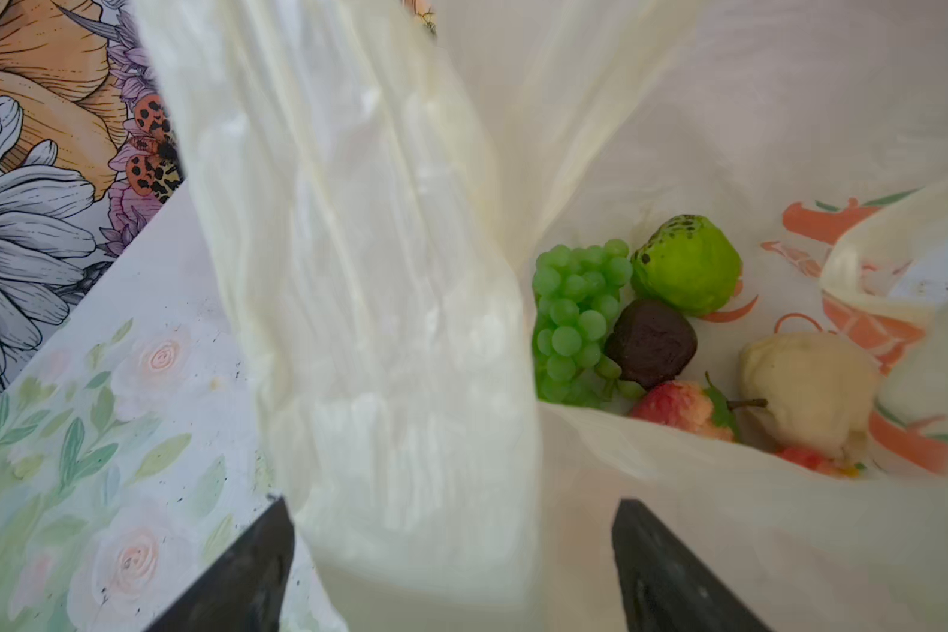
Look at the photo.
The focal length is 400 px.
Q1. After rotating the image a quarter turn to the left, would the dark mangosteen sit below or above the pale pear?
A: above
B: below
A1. B

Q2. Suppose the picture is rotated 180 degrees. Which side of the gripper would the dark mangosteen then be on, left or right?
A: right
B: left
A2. B

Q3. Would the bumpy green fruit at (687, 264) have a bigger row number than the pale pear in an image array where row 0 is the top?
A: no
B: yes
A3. A

